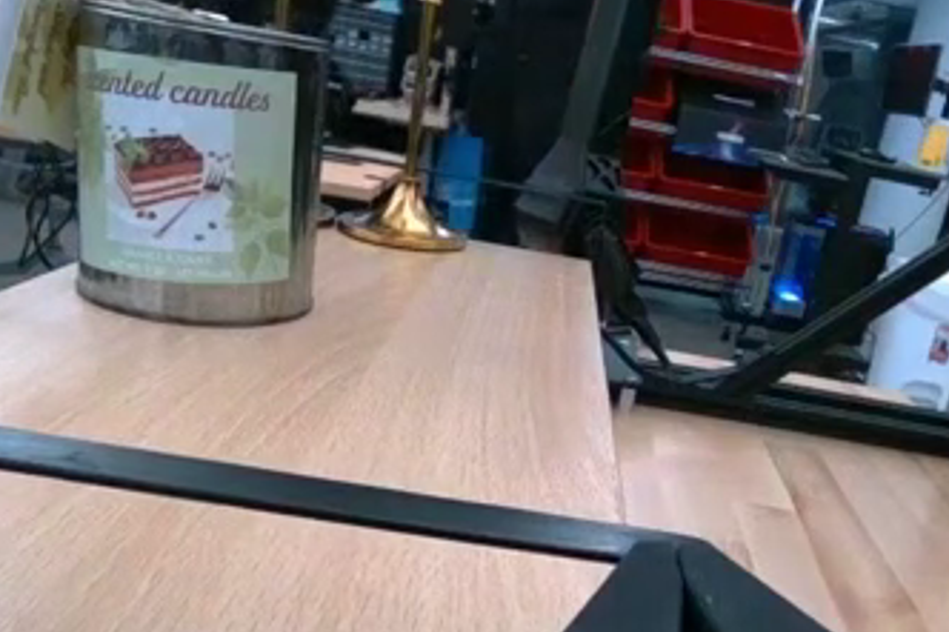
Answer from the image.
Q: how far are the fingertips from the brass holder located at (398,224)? It measures 39.6 centimetres.
